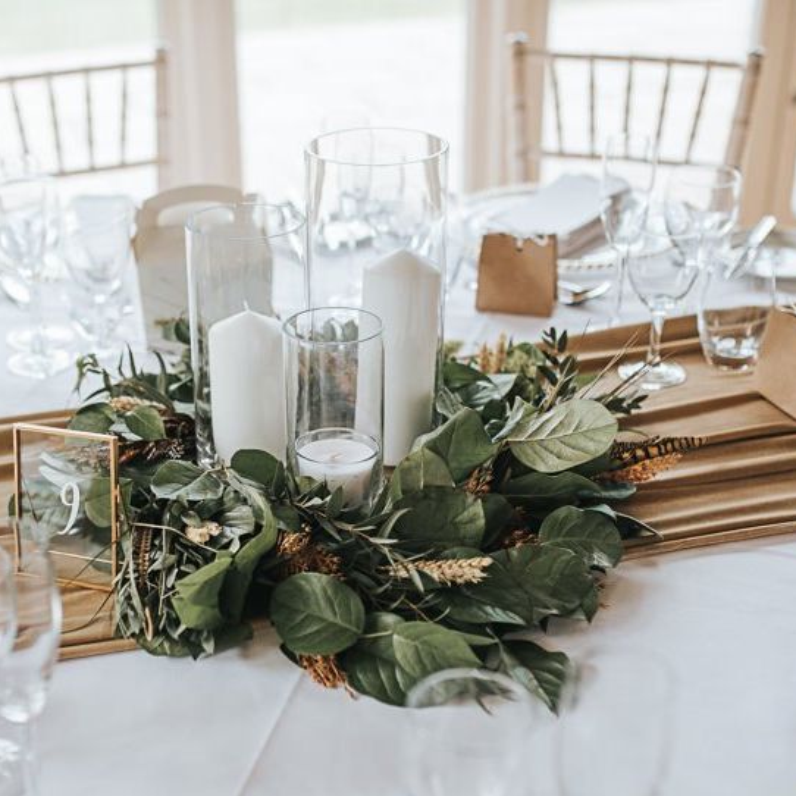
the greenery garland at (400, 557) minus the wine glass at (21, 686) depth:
0.21 meters
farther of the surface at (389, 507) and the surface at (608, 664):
the surface at (389, 507)
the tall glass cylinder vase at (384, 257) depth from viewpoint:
1.50 meters
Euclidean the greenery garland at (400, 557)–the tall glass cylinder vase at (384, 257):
0.24 meters
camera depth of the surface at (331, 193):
1.57 meters
